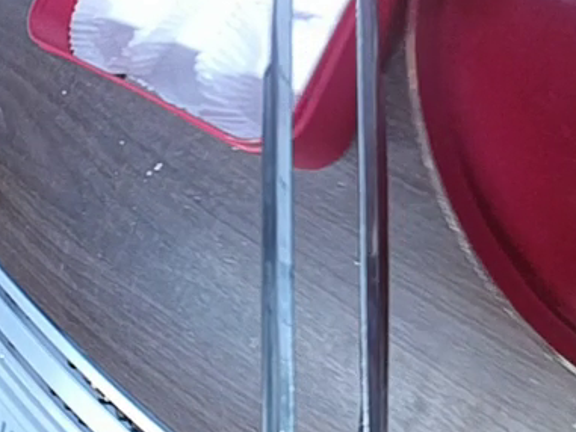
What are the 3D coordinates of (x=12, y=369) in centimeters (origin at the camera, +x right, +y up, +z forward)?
(-19.8, -11.1, 32.3)

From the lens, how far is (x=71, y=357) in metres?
0.297

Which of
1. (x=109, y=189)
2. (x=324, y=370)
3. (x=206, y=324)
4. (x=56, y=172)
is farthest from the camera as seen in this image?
(x=56, y=172)

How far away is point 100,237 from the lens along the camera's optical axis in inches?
11.44

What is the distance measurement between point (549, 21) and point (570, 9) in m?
0.012

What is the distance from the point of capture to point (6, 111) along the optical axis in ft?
1.117

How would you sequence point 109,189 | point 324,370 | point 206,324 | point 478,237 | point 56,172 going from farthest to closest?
point 56,172 > point 109,189 > point 206,324 > point 324,370 > point 478,237

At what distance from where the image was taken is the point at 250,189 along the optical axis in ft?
0.821

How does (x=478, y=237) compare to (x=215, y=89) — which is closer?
(x=478, y=237)

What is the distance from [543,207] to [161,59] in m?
0.210

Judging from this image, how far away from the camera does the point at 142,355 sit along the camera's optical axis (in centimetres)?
27.4

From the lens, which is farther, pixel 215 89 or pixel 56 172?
pixel 56 172

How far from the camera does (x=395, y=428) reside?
0.215 metres

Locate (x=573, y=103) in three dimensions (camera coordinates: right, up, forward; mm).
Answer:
(119, 46, 187)

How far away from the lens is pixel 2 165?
0.337 metres

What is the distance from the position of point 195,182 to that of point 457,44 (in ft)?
0.479

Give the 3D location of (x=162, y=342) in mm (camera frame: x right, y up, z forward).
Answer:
(-68, -69, 268)

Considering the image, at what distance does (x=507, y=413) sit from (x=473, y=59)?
0.505 feet

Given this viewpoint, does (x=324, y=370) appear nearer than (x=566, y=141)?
No

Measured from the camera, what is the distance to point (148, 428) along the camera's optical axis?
27.1 centimetres

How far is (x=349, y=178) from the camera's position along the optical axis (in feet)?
0.754

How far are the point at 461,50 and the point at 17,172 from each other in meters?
0.297

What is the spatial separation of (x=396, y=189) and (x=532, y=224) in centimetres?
6.1
